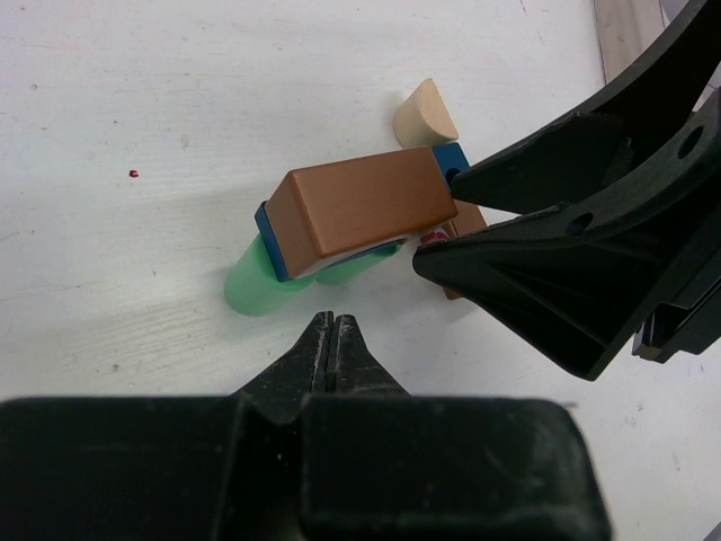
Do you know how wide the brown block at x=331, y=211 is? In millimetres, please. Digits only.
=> 29
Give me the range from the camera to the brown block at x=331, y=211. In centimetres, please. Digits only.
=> 13.8
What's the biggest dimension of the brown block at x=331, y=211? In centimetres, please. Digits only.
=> 6.4
